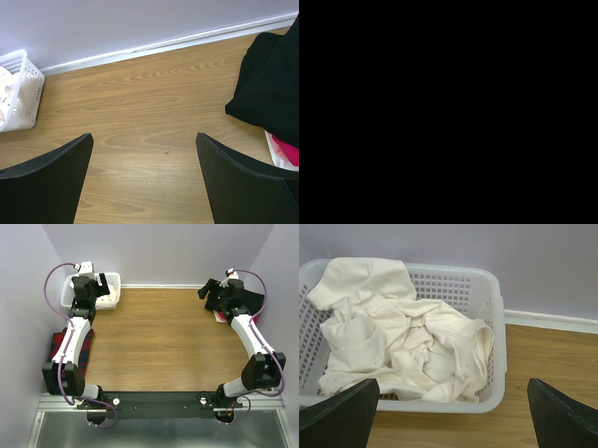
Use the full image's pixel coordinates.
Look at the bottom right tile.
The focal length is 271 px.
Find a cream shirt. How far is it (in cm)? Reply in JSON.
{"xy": [400, 341], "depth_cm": 48.4}
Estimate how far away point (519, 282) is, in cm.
51.2
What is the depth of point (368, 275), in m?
0.47
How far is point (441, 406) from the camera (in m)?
0.36
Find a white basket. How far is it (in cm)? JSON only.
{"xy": [492, 296], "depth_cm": 46.0}
